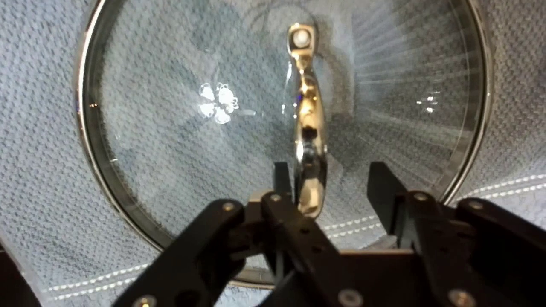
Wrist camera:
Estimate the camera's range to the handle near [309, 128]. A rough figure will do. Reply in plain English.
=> 145 mm from the camera.
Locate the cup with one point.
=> I don't see any cup in this image.
